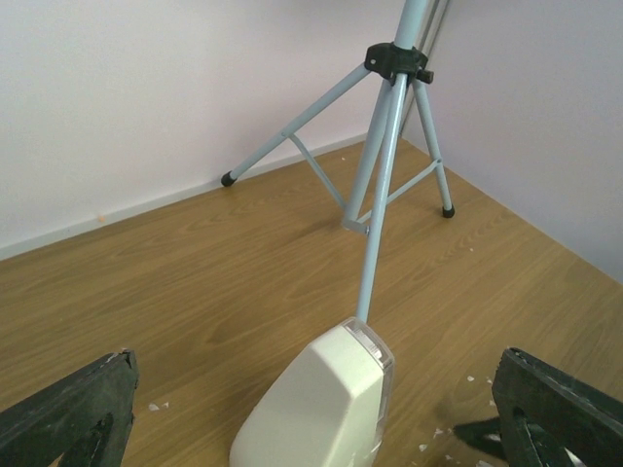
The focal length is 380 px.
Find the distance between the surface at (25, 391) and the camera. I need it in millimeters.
The camera is separated from the surface at (25, 391) by 348 millimeters.
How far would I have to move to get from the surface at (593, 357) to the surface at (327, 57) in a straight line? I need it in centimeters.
The actual distance between the surface at (593, 357) and the surface at (327, 57) is close to 57.2 centimeters.
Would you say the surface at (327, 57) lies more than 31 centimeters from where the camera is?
Yes
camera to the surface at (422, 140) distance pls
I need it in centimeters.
The surface at (422, 140) lies at roughly 82.6 centimeters from the camera.
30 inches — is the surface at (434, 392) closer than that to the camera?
Yes
